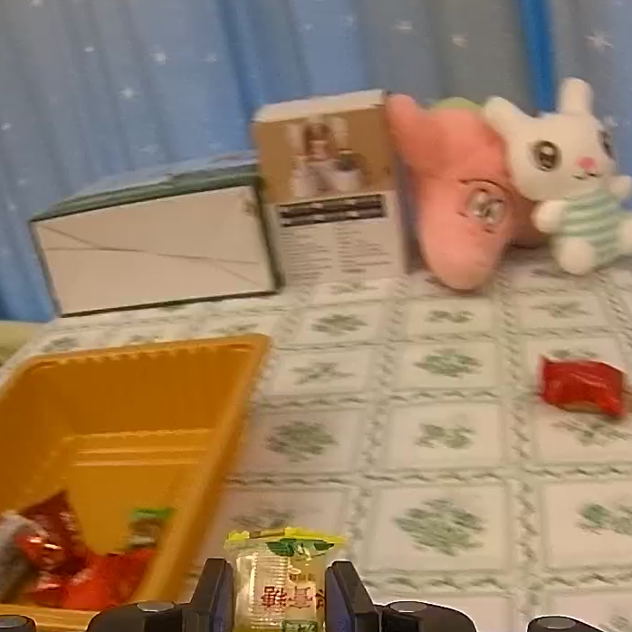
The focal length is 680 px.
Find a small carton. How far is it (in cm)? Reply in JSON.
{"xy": [327, 158], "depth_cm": 63.3}
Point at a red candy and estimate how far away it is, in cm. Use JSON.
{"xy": [569, 383], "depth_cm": 42.3}
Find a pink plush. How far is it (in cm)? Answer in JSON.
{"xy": [473, 215], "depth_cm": 61.9}
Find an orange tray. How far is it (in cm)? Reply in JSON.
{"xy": [131, 428], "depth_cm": 52.6}
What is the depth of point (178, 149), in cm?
103.0
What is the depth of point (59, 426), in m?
0.534
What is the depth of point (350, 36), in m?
0.828
